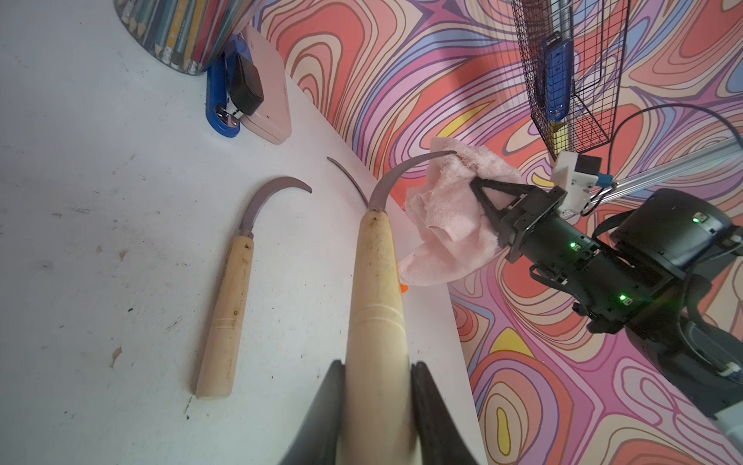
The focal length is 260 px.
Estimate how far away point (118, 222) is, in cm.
18.9
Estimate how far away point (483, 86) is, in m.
0.573
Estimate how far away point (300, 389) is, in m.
0.267
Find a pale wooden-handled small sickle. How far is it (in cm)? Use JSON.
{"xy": [215, 381], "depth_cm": 18.5}
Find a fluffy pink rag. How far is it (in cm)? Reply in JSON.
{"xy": [442, 205], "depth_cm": 34.7}
